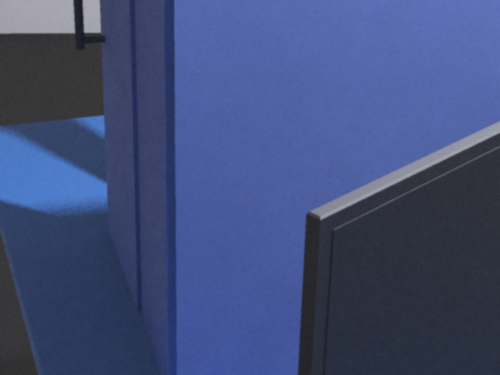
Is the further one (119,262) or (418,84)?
(119,262)

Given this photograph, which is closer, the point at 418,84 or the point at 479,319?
the point at 479,319

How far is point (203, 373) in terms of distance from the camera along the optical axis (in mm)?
1165

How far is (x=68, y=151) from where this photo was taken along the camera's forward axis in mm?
1715

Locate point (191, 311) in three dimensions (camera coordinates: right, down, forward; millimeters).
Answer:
(-59, 126, 1126)

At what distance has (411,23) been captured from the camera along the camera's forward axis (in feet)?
3.424

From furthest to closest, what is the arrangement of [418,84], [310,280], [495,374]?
[418,84] > [495,374] > [310,280]

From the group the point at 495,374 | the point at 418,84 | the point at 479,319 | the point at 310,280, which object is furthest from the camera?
the point at 418,84

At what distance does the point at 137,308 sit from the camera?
4.309 feet

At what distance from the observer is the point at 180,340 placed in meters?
1.138

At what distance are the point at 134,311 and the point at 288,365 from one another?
0.225 meters

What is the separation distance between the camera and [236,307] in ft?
3.732

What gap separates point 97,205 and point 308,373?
1.078m

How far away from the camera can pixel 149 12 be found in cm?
105.8

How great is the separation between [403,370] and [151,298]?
0.689 m

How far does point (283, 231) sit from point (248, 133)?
0.118m

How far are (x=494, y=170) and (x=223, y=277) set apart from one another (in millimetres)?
581

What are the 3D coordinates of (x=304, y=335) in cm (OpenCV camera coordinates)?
(2.4, 6.7, 50.0)

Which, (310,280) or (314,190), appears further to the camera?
(314,190)

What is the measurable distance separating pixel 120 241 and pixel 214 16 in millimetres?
473

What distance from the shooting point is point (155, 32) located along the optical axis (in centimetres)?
103.2

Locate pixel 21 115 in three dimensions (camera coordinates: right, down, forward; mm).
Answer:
(-805, -255, 3913)

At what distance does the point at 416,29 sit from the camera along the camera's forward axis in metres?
1.048
